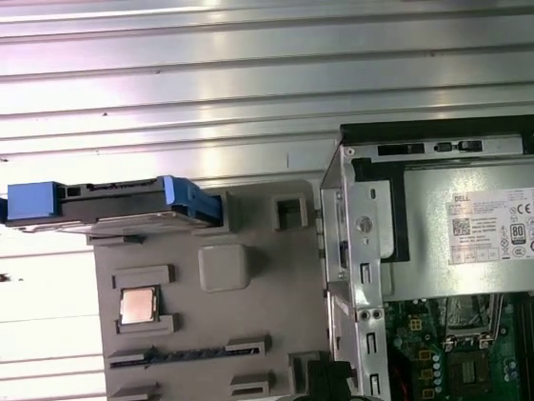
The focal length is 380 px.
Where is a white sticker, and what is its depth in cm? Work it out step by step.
Pixel: (510, 224)
Edges: (508, 190), (513, 259)
Span in the image = √((513 - 508)² + (259 - 190)²) = 69 px
Real span ≈ 4.1 cm
Distance from the camera = focal length × real span / span in the image = 380 × 4.1 / 69 = 22.6 cm
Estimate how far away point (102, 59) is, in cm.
38.4
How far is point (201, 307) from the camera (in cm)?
36.5
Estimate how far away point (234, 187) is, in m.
0.374
